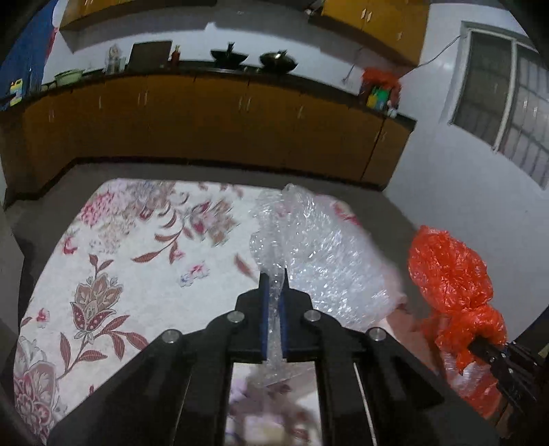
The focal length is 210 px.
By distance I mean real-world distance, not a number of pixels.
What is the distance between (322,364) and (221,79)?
5.094 ft

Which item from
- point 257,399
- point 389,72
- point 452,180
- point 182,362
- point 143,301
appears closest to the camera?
point 182,362

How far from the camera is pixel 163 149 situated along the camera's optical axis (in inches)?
54.87

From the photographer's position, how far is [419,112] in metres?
1.450

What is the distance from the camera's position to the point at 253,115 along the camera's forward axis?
4.500 ft

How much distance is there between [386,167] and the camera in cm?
181.5

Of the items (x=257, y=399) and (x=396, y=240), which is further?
(x=396, y=240)

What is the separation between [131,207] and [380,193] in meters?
2.193

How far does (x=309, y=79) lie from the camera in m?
1.677

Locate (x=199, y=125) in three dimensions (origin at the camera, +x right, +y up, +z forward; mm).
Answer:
(-532, 711, 1343)

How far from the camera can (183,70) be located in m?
1.054

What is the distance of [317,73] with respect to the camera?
1.649m

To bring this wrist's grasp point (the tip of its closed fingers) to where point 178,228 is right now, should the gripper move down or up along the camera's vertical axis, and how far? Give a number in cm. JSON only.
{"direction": "up", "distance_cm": 2.8}

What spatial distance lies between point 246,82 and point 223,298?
4.747 ft

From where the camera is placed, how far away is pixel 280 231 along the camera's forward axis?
133 mm

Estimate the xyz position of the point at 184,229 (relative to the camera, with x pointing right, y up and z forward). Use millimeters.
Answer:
(-134, -9, 298)

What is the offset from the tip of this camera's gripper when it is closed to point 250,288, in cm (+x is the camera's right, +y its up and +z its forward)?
(-2.7, -4.3, 11.7)

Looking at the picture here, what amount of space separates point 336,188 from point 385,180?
0.624 m

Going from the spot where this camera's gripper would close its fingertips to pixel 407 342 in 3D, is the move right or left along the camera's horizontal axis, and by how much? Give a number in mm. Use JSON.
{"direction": "right", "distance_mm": 184}

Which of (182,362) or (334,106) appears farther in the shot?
(334,106)

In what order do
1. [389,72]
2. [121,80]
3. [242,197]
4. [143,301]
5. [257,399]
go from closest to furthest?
[257,399] → [143,301] → [242,197] → [121,80] → [389,72]

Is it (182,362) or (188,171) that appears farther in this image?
(188,171)

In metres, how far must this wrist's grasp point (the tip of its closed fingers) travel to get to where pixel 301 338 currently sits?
0.061

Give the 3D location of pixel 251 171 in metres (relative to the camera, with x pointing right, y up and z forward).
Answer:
(-0.176, 0.426, 1.667)

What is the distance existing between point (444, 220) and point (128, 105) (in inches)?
101.87

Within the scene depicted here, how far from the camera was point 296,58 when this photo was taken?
60.50 inches

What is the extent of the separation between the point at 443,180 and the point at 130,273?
1943 mm
